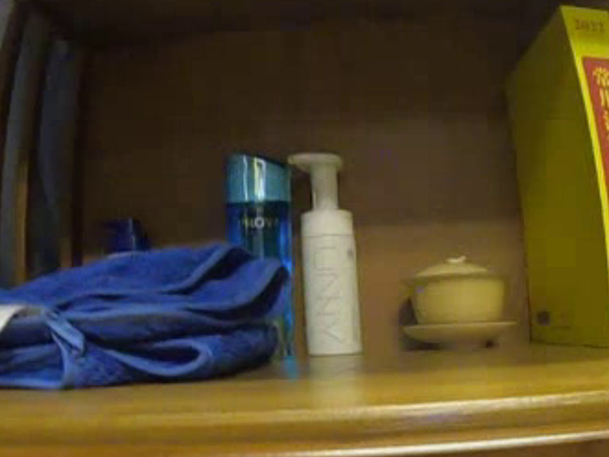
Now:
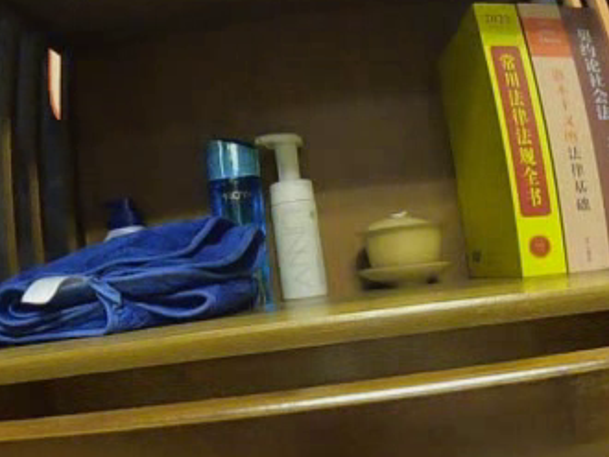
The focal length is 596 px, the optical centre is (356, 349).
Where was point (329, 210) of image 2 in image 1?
[370, 250]
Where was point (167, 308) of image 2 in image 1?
[146, 361]
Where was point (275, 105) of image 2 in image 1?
[317, 120]
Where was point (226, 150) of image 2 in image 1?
[251, 167]
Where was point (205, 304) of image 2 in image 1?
[199, 360]
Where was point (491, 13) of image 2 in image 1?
[582, 19]
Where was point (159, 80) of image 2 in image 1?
[184, 84]
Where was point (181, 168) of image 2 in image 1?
[201, 187]
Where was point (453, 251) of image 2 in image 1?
[517, 309]
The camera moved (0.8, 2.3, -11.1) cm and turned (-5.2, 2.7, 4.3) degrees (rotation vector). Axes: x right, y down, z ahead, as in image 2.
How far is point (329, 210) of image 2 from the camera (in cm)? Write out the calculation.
Same point in image 1: (370, 250)
Lens distortion: too large to triangulate
Depth ≈ 62.5 cm
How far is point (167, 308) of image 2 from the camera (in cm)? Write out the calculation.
Same point in image 1: (146, 361)
Lens distortion: too large to triangulate
Depth ≈ 39.9 cm
